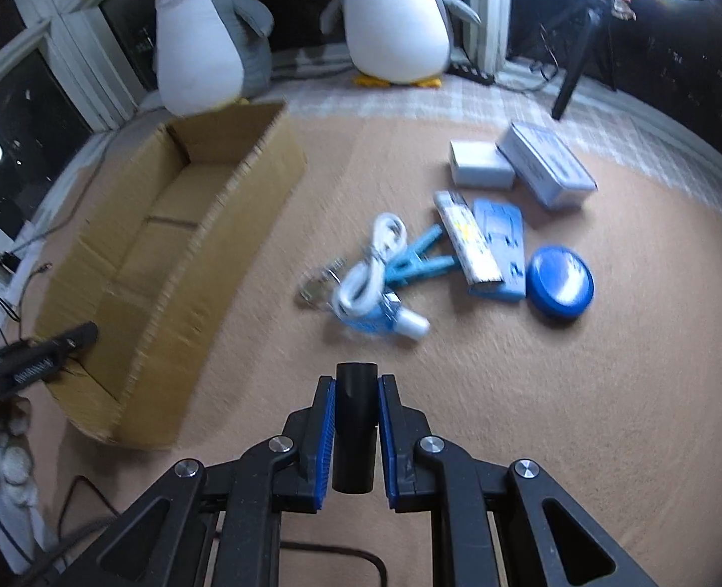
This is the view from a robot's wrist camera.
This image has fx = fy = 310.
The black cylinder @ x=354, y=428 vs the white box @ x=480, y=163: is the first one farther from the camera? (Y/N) N
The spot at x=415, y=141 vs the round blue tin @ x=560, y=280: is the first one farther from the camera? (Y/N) Y
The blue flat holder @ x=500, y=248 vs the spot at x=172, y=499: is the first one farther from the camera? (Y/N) Y
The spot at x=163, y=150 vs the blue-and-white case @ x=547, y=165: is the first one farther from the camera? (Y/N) Y
